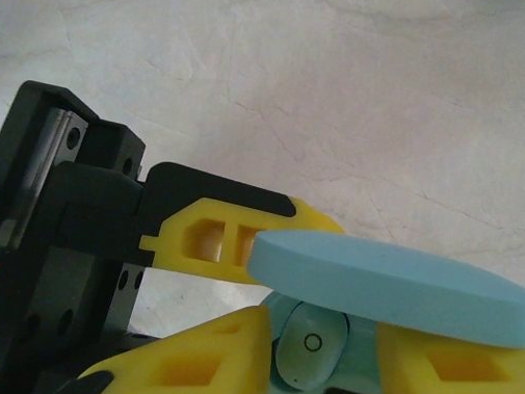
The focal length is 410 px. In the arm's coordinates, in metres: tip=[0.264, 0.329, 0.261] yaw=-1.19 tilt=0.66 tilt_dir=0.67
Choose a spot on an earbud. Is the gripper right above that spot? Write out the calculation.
Earbud: at (309, 343)
Where the gripper would land: (325, 324)
Gap right in the picture ≈ -0.004 m
Gap up in the picture ≈ -0.005 m
Picture right, in the arm's axes = (cos(yaw), sin(yaw)) = (cos(-1.19), sin(-1.19)) = (0.372, -0.928)
Picture up, in the arm's axes = (-sin(yaw), cos(yaw)) = (0.928, 0.372)
Move = gap right × picture right + gap up × picture up = -0.004 × (0.372, -0.928) + (-0.005) × (0.928, 0.372) = (-0.006, 0.002) m
Target = tip + move = (0.264, 0.329) + (-0.006, 0.002) = (0.258, 0.331) m
Length of the move = √((-0.006)² + 0.002²) = 0.006 m
Lined up (within 0.02 m)? 0.006 < 0.02, so yes
